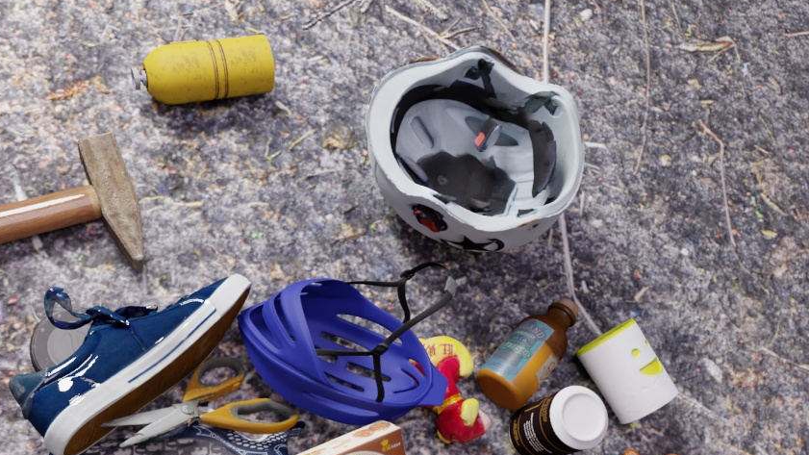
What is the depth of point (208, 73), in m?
1.03
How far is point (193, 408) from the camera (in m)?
0.90
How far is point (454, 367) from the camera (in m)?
1.01
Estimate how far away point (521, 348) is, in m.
1.05
